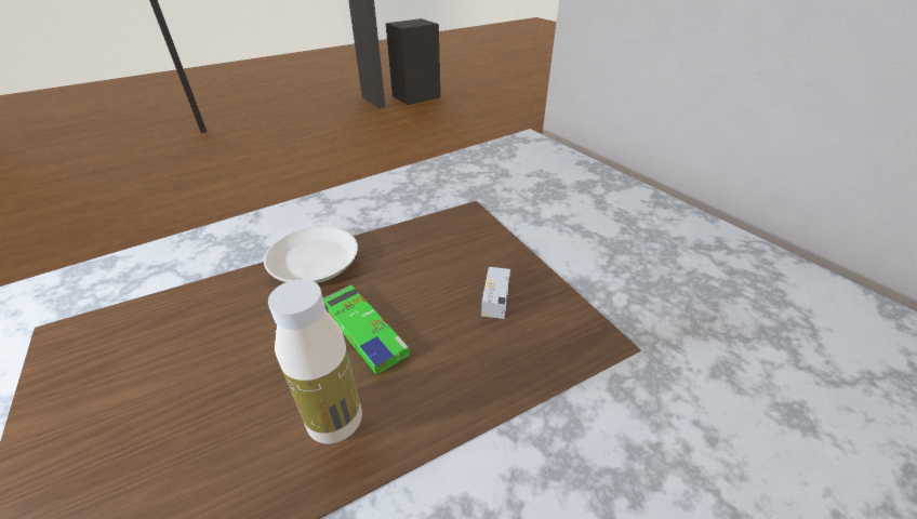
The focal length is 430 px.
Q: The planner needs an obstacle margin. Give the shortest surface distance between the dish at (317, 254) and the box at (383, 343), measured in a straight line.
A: About 0.9 in.
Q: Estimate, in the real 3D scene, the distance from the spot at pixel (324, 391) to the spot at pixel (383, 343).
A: About 3.9 in.
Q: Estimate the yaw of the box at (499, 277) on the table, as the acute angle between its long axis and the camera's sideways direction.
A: About 80 deg.
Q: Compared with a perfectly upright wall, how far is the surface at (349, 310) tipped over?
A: About 90 deg.
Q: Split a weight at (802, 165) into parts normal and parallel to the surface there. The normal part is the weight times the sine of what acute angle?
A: About 0 deg.
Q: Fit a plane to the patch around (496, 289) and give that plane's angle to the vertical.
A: About 90 deg.
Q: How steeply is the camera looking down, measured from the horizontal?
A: About 39 deg.
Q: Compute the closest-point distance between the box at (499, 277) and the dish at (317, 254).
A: About 5.8 in.
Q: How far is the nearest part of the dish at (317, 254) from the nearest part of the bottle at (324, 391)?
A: About 5.1 in.
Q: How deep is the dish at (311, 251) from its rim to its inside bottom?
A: About 0.5 in.
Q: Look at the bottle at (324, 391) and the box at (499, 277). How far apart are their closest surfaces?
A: About 5.5 in.
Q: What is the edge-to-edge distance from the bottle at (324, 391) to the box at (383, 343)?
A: About 1.0 in.
